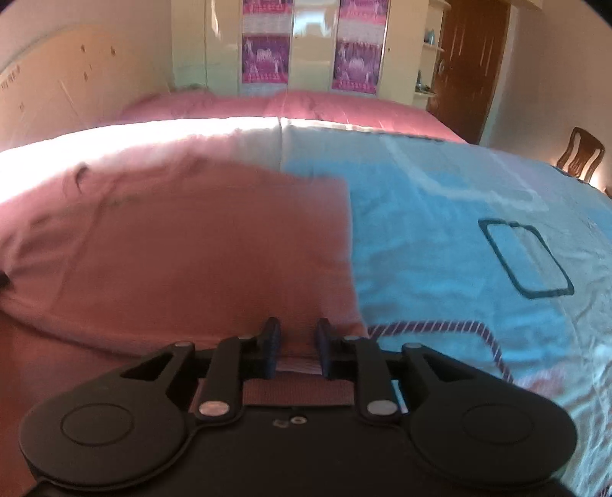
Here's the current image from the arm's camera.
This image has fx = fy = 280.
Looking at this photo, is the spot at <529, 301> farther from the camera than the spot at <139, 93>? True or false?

False.

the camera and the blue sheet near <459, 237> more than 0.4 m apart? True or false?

False.

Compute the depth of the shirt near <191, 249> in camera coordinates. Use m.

0.218

